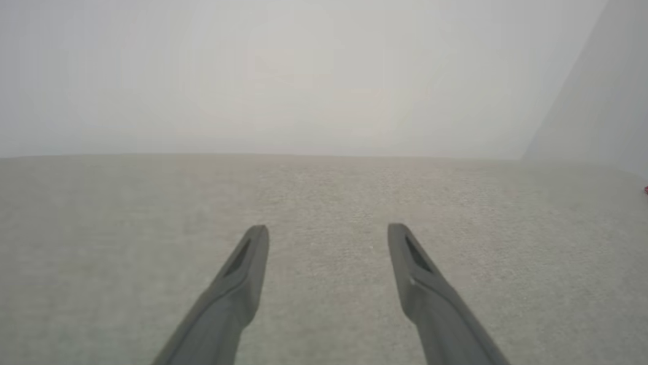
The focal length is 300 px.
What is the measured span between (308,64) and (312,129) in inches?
4.32

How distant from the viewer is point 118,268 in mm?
190

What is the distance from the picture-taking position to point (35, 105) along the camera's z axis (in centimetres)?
43.7

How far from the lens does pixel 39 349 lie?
0.14 meters

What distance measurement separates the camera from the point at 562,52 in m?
0.57

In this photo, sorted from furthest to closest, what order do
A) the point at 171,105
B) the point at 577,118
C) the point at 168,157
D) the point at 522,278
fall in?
the point at 577,118
the point at 171,105
the point at 168,157
the point at 522,278

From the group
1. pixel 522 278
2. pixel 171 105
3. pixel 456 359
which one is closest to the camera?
pixel 456 359

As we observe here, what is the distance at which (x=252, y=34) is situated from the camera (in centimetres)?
45.2

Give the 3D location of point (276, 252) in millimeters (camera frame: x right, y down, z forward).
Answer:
(-34, 51, 215)

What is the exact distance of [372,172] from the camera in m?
0.34

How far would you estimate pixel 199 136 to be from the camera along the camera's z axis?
0.51 metres

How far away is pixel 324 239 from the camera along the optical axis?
23.1 cm

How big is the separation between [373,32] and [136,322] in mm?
485

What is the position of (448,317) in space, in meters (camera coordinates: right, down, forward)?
(0.029, 0.031, 0.066)

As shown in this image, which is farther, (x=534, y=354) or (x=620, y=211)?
(x=620, y=211)

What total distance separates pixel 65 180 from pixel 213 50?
0.892 feet

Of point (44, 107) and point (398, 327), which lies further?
point (44, 107)

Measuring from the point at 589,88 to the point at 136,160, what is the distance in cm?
87.0

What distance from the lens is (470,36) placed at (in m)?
0.52

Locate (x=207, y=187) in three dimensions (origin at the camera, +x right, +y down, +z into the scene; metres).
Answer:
(-0.106, 0.005, 0.279)

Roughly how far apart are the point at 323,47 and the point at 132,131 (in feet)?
1.08

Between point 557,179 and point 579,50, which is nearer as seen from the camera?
point 557,179

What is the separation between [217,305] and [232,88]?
1.524 feet
